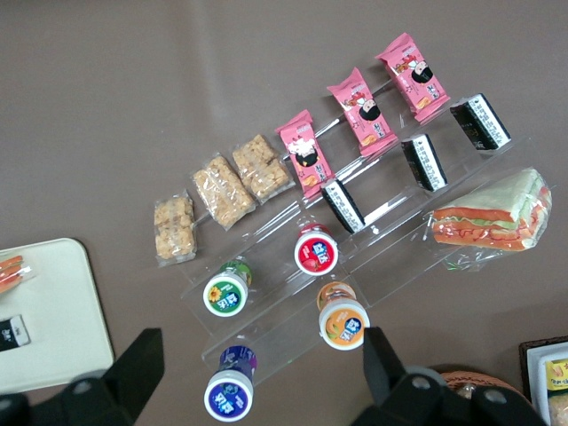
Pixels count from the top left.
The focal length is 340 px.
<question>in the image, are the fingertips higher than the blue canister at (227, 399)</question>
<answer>yes</answer>
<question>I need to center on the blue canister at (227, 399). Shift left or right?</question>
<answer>left</answer>
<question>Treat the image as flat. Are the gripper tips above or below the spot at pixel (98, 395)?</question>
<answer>above</answer>
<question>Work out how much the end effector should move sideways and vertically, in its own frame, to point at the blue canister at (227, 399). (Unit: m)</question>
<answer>0.060 m to the left / 0.186 m down</answer>
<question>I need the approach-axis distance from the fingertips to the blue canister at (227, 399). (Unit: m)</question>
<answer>0.208 m</answer>
